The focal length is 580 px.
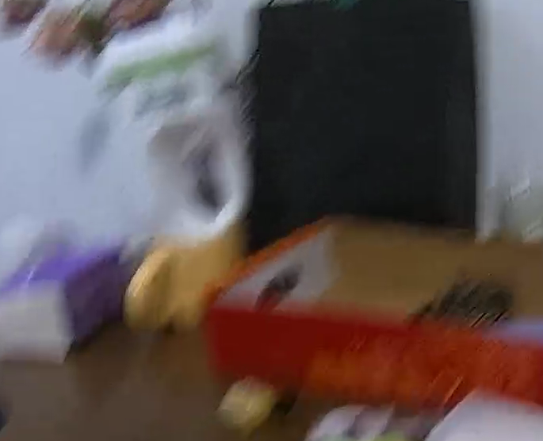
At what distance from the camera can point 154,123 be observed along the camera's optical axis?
1.754ft

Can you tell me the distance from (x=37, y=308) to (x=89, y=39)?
1.222 feet

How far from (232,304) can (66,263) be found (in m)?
0.226

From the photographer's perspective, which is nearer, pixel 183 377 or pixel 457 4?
pixel 183 377

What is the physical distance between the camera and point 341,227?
2.000 ft

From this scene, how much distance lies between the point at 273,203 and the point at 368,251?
150mm

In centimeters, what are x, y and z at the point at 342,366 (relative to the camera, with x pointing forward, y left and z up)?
(38.3, -4.7, -9.7)

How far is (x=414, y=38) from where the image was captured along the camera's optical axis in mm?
567

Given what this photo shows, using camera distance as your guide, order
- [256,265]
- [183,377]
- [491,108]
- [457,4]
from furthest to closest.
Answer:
[491,108] > [457,4] > [256,265] > [183,377]

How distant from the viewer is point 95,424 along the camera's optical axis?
1.307 feet

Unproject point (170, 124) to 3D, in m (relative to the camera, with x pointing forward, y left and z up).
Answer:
(0.535, 0.093, 0.090)

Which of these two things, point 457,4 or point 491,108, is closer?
point 457,4

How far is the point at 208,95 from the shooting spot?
0.530 meters

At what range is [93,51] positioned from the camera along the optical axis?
72.8 centimetres

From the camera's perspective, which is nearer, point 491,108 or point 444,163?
point 444,163

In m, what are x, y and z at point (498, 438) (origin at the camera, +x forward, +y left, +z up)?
(0.271, -0.116, -0.109)

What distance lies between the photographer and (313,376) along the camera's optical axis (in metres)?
0.398

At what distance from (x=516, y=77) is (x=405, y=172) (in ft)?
0.587

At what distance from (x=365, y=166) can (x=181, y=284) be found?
22.8 cm

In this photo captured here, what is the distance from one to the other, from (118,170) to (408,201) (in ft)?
1.909

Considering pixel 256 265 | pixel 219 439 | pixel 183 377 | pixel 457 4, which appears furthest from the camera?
pixel 457 4

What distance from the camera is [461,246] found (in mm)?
548

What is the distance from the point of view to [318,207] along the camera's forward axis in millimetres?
669
